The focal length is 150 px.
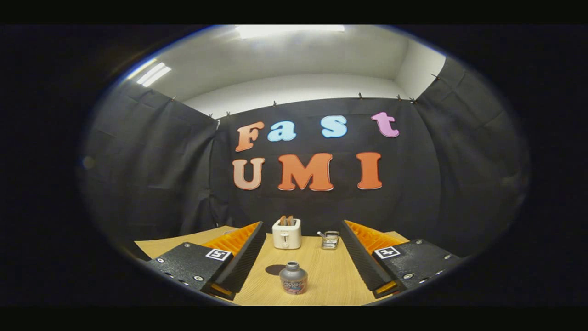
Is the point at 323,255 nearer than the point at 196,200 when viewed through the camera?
Yes

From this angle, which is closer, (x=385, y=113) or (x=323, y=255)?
(x=323, y=255)

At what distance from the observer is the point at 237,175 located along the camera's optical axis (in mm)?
1099

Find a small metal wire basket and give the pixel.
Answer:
[330, 239]

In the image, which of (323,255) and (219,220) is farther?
(219,220)

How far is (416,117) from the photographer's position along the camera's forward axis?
87.8cm

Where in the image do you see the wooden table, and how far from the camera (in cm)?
[321, 271], 48.4 cm

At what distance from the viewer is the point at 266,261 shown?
57.1 cm

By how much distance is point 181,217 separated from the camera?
815 millimetres

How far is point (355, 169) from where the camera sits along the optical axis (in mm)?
935

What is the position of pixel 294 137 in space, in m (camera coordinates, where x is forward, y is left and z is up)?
(1.056, 0.032, 0.283)

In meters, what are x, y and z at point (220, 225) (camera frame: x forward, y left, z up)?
(0.994, 0.614, -0.484)

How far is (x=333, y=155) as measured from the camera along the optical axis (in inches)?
38.41

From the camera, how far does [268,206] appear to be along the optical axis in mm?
1017

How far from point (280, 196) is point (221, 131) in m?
0.860

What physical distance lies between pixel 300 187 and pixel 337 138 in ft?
1.516

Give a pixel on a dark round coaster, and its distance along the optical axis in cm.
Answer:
[276,270], 48.9 cm

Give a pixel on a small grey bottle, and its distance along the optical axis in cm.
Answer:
[293,277], 28.5 cm

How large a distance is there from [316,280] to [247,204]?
797 mm

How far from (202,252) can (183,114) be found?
4.479 ft

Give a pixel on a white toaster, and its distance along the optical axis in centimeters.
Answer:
(286, 233), 70.3 centimeters

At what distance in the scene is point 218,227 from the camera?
0.980 meters
